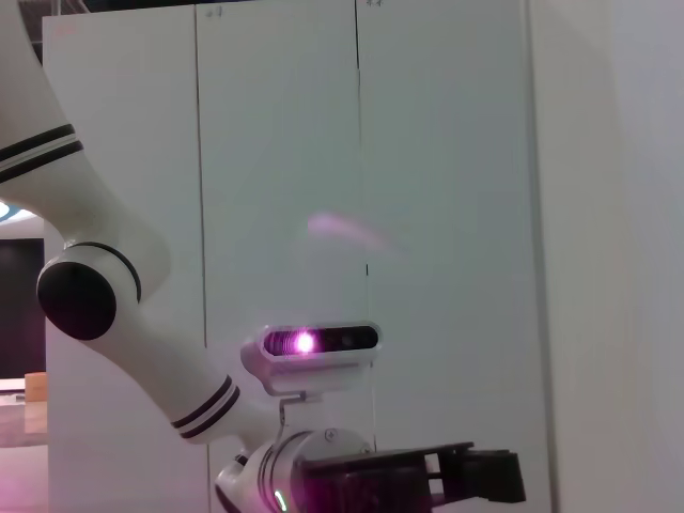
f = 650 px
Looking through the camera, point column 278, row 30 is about 1.3 m away.
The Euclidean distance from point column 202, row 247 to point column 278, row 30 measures 0.4 m.
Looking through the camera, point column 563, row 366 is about 1.2 m away.
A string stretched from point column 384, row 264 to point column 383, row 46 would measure 0.4 m.
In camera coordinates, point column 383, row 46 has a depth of 1.3 m.
